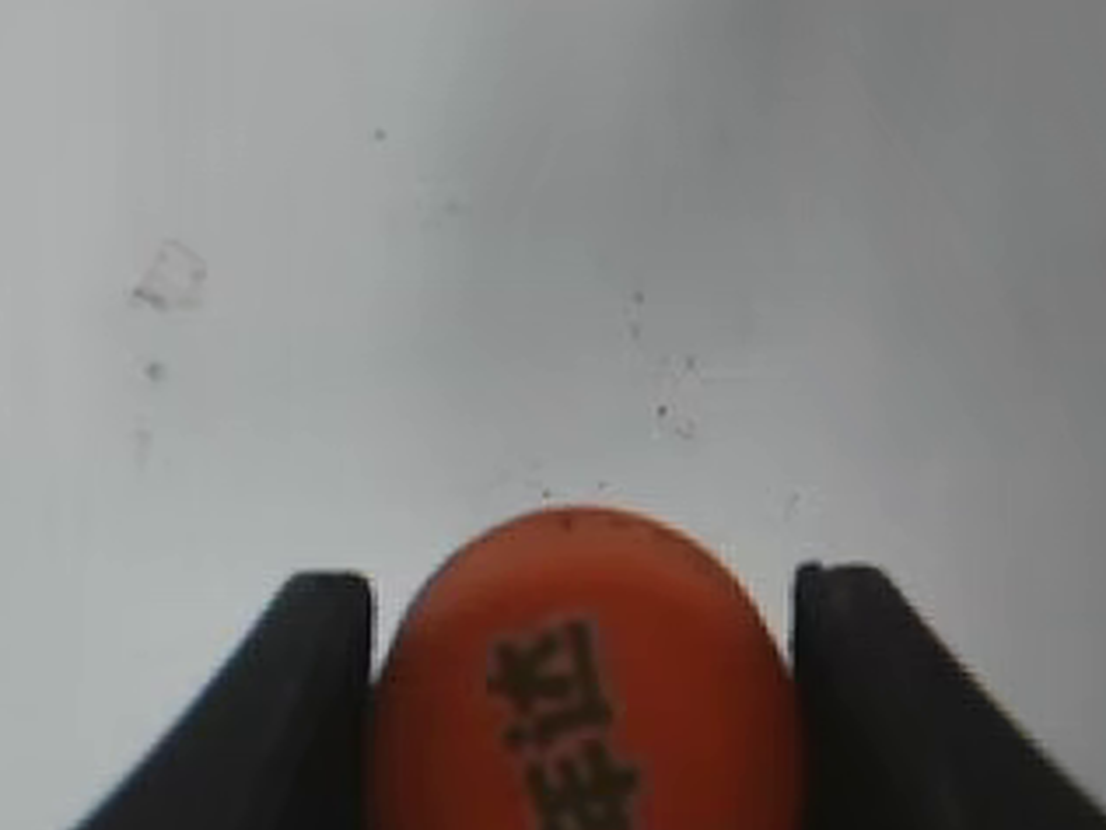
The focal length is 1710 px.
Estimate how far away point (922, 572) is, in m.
0.17
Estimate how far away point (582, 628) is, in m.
0.10
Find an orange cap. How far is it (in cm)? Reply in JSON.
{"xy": [586, 716], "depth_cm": 10.3}
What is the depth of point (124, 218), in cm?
17.2
